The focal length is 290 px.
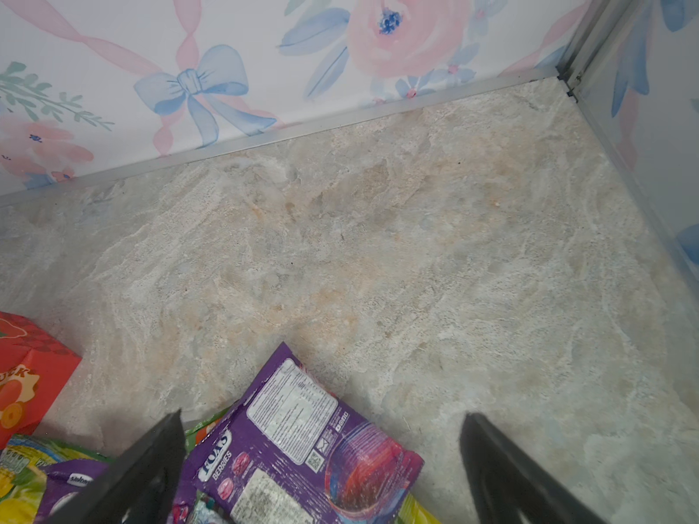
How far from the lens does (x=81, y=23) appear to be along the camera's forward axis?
0.928ft

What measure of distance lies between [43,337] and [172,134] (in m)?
0.292

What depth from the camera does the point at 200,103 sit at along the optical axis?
38.3 centimetres

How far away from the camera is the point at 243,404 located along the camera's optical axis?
10.07 inches

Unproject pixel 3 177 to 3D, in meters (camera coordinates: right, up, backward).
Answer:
(-0.538, 0.124, -0.410)

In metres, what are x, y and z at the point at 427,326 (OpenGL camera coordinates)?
(0.076, -0.061, -0.306)

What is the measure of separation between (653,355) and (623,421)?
2.50 inches

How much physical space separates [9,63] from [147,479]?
0.481 metres

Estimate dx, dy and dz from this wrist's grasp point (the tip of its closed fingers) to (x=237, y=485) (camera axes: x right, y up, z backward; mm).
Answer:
(-84, -123, -142)

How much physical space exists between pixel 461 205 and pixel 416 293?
114 mm

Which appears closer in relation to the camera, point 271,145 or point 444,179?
point 444,179

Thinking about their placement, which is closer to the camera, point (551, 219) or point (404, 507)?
point (404, 507)

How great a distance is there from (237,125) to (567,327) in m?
0.464

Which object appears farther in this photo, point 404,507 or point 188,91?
point 188,91

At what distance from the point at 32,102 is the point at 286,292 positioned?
0.390 meters

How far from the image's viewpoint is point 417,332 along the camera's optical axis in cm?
30.5

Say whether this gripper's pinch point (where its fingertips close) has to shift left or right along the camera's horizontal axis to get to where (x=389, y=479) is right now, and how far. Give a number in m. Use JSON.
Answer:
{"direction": "right", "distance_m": 0.041}

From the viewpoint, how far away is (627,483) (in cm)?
25.4

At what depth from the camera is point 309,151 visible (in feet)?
1.301

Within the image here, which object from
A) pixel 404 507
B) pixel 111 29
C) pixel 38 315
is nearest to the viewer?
pixel 404 507

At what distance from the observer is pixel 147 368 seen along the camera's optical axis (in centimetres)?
30.8

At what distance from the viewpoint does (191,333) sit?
0.319 metres

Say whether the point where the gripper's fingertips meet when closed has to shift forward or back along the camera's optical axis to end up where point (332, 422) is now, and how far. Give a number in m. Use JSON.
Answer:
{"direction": "forward", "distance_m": 0.156}

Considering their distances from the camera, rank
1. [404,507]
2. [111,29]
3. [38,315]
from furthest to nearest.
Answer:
[38,315], [111,29], [404,507]

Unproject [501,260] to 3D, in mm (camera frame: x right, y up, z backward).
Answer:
(158, 1, -326)

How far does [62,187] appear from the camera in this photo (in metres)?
0.419

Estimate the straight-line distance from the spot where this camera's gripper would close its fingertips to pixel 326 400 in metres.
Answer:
0.176
